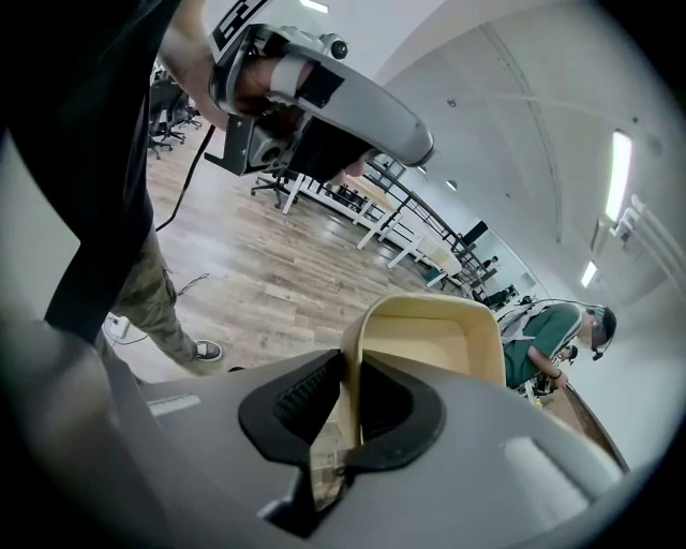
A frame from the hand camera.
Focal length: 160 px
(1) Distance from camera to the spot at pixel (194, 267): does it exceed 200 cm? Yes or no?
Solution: No
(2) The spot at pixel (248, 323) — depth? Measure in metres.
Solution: ~0.935 m
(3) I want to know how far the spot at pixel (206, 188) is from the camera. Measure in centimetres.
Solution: ~139.9 cm
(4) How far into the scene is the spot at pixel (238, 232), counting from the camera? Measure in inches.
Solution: ~52.4 in
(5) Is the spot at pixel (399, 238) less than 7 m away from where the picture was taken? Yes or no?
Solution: Yes
